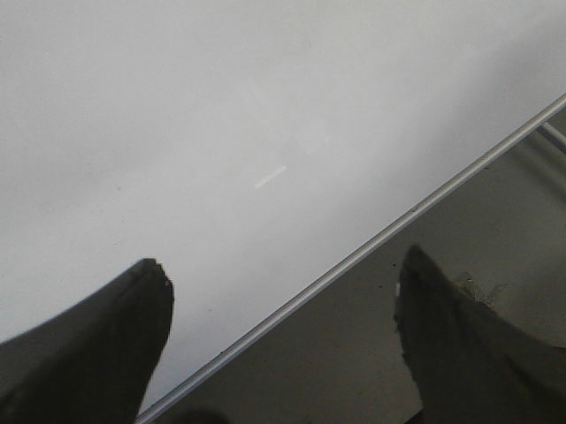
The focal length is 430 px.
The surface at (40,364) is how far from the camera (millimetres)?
Approximately 68 mm.

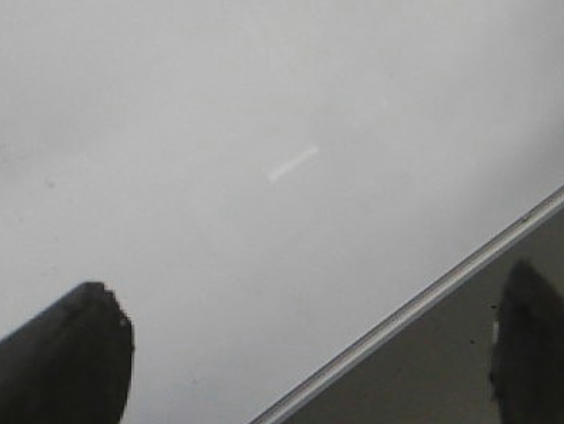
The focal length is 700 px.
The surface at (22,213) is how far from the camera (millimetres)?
Approximately 342 mm.

